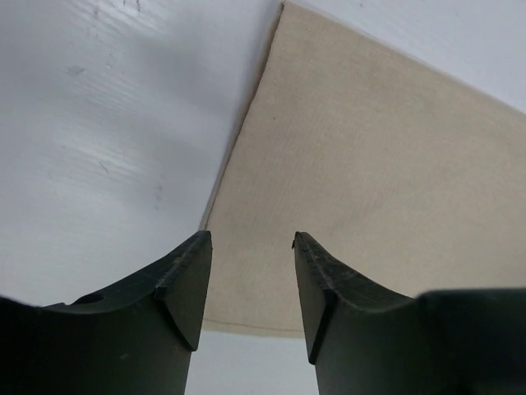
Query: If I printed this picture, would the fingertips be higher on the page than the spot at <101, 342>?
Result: Yes.
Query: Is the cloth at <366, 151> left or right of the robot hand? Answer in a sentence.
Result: The cloth at <366, 151> lies to the gripper's right.
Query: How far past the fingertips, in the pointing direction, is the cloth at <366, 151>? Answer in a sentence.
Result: Along the gripper's pointing direction, the cloth at <366, 151> lies ahead of the fingertips by 0.101 m.
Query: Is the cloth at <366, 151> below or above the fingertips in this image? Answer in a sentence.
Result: In the image, the cloth at <366, 151> is above the fingertips.
